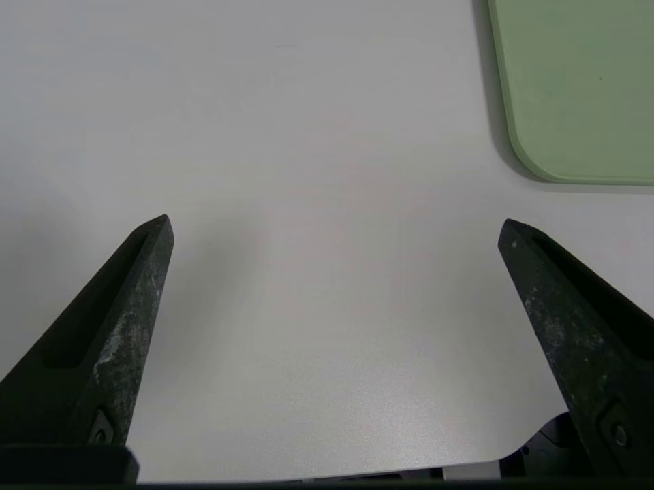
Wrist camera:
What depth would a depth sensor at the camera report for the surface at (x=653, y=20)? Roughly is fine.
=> 358mm.
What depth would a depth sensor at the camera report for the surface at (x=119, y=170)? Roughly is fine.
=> 244mm.
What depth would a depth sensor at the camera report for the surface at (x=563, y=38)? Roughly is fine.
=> 334mm.
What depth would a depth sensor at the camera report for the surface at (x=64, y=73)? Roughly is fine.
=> 251mm.
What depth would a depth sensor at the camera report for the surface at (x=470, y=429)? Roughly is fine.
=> 250mm.
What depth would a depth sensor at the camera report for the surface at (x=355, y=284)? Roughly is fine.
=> 257mm.
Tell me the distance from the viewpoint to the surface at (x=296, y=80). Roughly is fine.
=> 282mm.
